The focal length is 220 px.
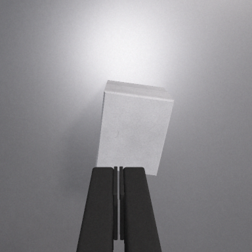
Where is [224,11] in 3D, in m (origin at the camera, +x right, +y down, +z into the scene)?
(0.077, -0.090, 0.177)

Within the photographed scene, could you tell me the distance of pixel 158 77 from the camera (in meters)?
0.195

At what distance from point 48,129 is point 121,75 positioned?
3.43 inches

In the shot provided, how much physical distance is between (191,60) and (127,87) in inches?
2.41

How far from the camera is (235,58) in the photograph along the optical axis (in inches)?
7.50

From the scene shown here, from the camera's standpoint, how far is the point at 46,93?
19.8cm

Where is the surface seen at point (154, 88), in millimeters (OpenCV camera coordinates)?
(24, -31, 186)

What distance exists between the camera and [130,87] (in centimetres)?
17.8

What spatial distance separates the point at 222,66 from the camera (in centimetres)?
19.3

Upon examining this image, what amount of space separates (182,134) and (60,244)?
0.199 metres

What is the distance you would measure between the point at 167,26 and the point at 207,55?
41mm

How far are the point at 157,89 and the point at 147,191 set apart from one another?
0.122 m

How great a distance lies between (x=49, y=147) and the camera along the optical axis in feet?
0.718

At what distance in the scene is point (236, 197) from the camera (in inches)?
9.65

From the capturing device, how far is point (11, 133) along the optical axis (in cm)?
21.3

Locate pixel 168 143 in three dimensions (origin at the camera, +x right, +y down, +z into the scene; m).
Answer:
(0.042, 0.017, 0.220)

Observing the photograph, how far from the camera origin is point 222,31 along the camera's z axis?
0.183 metres
